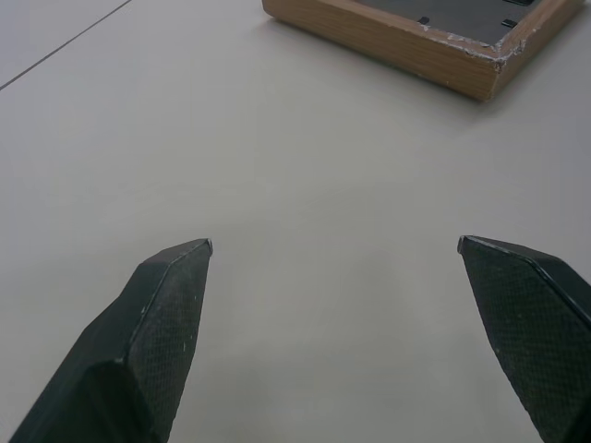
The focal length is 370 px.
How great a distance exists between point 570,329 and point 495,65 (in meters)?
0.142

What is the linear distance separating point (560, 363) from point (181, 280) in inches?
2.89

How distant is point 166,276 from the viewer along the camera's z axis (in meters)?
0.071

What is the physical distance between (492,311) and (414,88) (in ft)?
0.466

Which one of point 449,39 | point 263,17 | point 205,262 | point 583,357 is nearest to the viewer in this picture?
point 583,357

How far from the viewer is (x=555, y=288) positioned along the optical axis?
0.216 feet

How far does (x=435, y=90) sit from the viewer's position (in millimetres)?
188

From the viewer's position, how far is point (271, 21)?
0.826ft

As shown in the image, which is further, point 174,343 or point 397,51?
point 397,51

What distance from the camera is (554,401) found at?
0.065m

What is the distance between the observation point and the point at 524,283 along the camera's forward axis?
0.242ft

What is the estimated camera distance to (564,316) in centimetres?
6.2

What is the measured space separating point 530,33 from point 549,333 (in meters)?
0.163

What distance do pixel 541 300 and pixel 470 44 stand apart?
0.145m

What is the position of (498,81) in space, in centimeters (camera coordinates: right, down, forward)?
(9.5, -6.6, 16.8)

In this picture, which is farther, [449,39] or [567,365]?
[449,39]

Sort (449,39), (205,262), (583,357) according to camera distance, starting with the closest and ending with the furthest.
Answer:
1. (583,357)
2. (205,262)
3. (449,39)

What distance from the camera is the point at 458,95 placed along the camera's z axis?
0.604 feet

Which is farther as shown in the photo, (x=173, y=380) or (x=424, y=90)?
(x=424, y=90)

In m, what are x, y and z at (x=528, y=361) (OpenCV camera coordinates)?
(0.047, 0.028, 0.072)

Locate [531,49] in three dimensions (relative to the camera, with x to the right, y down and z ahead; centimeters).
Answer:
(11.8, -8.7, 18.0)

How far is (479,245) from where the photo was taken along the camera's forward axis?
0.296 feet

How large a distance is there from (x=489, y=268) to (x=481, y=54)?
4.88 inches
